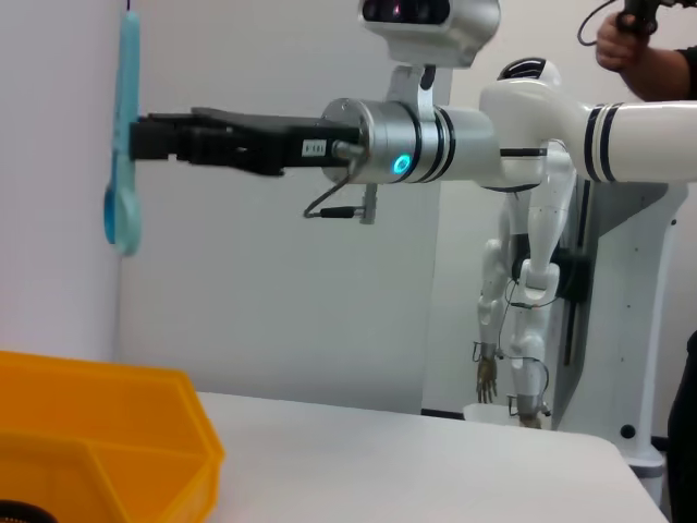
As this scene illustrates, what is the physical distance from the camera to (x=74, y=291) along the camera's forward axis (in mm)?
744

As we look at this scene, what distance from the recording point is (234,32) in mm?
799

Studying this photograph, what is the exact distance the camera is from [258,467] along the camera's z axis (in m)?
0.619

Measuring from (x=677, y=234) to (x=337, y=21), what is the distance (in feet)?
7.226

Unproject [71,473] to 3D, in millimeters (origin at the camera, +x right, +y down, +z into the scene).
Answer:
(-149, 116, 370)

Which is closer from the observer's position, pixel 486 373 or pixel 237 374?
pixel 237 374

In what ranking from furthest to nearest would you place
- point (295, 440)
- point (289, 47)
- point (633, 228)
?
point (633, 228) > point (289, 47) > point (295, 440)

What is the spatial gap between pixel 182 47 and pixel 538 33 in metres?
1.986

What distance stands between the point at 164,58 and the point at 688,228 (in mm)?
2329

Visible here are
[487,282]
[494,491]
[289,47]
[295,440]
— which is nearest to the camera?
[494,491]

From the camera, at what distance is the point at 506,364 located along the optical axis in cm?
241.5

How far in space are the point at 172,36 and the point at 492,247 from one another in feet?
5.670

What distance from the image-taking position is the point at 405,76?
542 mm

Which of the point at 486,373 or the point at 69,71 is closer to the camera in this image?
the point at 69,71

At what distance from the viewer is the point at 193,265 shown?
84.0 centimetres

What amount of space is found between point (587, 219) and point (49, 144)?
1.605 m

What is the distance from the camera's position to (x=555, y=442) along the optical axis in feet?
2.388

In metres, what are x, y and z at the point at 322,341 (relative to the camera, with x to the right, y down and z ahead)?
(-0.023, 0.098, 0.833)

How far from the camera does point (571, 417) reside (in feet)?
6.557

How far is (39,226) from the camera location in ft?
2.166

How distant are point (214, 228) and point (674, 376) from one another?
2371 millimetres

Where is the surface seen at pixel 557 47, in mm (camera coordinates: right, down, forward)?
(796, -800, 2469)

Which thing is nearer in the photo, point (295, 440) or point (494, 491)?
point (494, 491)
